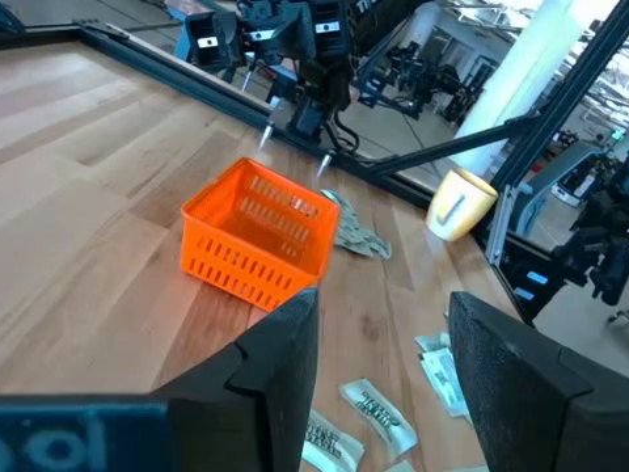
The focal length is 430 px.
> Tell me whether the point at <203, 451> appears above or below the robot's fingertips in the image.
The point at <203, 451> appears below the robot's fingertips in the image.
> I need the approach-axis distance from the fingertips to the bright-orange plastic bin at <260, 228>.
321 millimeters more.
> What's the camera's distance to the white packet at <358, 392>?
Roughly 317 millimeters.
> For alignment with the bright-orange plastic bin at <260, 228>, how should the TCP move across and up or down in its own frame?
Shift 106 millimeters to the left and 83 millimeters down.
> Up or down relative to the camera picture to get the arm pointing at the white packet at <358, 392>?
Down, in the image.
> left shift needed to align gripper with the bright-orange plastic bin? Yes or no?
Yes
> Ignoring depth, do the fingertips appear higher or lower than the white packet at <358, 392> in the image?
The fingertips are higher in the image.
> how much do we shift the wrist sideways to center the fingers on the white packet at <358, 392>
Should be 6 millimeters to the left.
